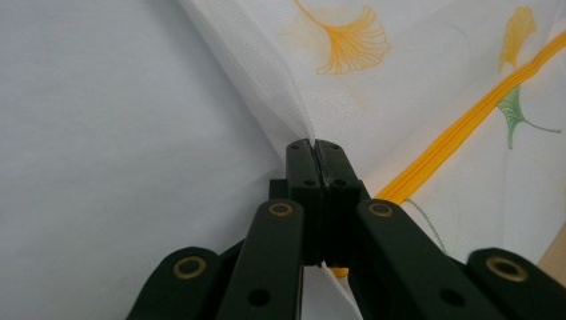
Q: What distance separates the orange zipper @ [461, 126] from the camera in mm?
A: Close to 182 mm.
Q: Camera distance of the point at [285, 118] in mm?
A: About 115 mm from the camera.
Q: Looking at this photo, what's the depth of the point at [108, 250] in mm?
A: About 105 mm from the camera.
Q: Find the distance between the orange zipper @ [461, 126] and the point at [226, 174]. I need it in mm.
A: The distance is about 156 mm.
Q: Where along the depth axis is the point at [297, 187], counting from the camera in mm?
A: The camera is 81 mm from the point at [297, 187].
